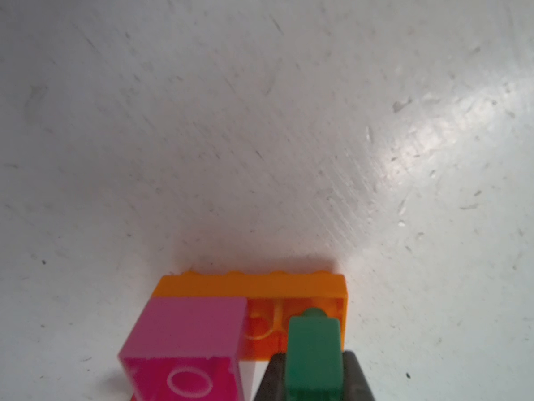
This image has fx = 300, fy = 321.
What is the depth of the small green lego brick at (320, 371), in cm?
7.4
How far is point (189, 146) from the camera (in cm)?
8.7
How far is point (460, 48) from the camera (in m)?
0.07
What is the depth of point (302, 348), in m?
0.08
